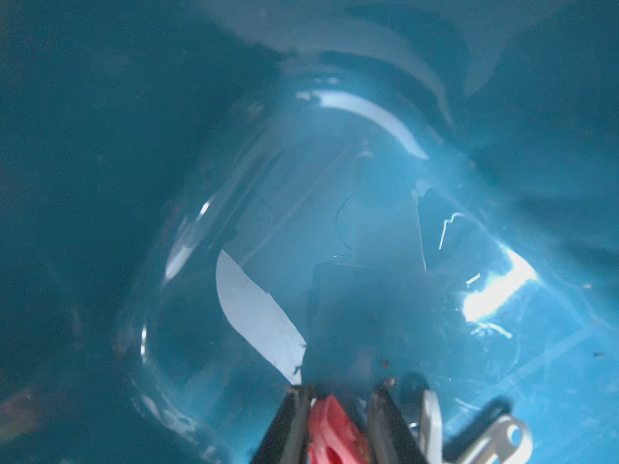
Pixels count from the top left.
Q: Depth of pixel x=330, y=394 from the viewer in cm? Number only.
A: 8.7
Q: Measure pixel x=354, y=155 to pixel x=377, y=89, straight line. Use cm. Number only.
A: 1.6
Q: How far is pixel x=279, y=196 to pixel x=404, y=370 in cm? Number only.
A: 6.6
Q: camera to pixel x=404, y=370 distance pls
Use cm. Number only.
A: 8.1
Q: What's the range from the camera to pixel x=387, y=195 in cm? Number only.
A: 7.6
Q: how far apart pixel x=330, y=394 and pixel x=387, y=195
Use cm. Number only.
A: 6.5
Q: How far is pixel x=354, y=155 from where the picture was taken in cm? Number only.
A: 7.6
